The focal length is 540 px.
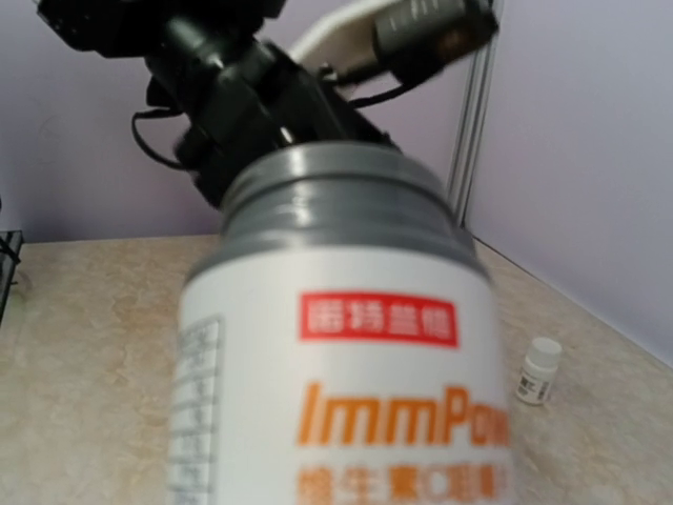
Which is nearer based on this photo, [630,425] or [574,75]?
[630,425]

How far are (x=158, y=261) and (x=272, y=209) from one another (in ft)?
2.095

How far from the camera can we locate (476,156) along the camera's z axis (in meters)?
0.952

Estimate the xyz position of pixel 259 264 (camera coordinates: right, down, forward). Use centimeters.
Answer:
(-0.9, 0.1, 6.6)

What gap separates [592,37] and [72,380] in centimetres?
77.5

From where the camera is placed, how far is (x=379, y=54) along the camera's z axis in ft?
0.734

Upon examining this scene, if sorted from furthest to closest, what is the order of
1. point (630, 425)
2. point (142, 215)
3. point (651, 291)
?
1. point (142, 215)
2. point (651, 291)
3. point (630, 425)

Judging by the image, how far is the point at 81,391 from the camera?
42.3cm

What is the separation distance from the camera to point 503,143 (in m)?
0.886

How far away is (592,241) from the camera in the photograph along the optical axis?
2.368 feet

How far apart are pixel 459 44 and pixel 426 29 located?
2.2 cm

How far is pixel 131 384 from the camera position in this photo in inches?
17.44

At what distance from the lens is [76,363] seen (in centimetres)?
45.7

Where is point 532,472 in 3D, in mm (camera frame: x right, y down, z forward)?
(162, 177, 399)

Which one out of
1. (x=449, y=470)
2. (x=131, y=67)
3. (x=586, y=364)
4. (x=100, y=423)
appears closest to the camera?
(x=449, y=470)

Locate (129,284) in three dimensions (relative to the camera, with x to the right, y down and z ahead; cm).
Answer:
(-23.7, 3.7, 60.9)

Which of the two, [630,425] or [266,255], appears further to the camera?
[630,425]

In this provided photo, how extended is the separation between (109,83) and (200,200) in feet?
0.720

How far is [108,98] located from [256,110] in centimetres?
58.3

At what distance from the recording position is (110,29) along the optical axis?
26.4 cm

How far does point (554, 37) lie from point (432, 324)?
33.12 inches

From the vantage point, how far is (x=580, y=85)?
72.1 cm

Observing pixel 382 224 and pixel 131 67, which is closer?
pixel 382 224
